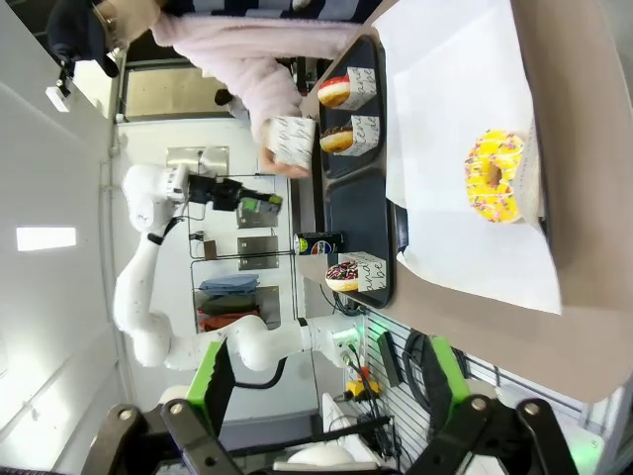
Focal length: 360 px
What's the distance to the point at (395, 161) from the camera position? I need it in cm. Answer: I'd say 52.7 cm.
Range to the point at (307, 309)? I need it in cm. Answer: It's roughly 441.2 cm from the lens.
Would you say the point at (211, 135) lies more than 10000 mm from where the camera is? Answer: no
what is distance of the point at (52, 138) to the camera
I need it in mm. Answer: Its depth is about 2497 mm.
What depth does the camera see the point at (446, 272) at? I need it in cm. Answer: It's roughly 43.5 cm from the lens.
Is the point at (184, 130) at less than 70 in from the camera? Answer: no
